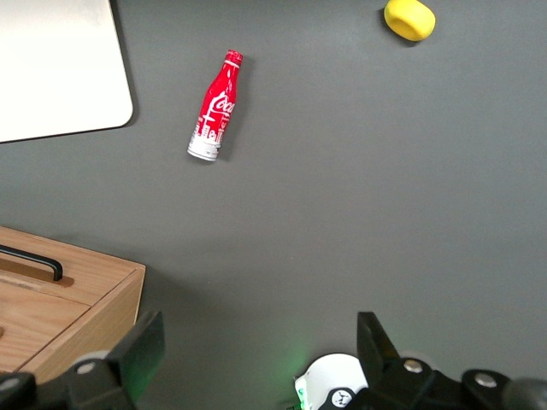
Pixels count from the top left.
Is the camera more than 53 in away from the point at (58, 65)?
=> No.
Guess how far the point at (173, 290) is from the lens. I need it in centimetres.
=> 67.5 cm.
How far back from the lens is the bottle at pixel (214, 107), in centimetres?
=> 55.0 cm.
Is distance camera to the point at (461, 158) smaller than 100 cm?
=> Yes.
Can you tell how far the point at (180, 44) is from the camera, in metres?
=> 0.571 m.
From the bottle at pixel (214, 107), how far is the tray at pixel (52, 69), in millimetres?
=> 307 mm.
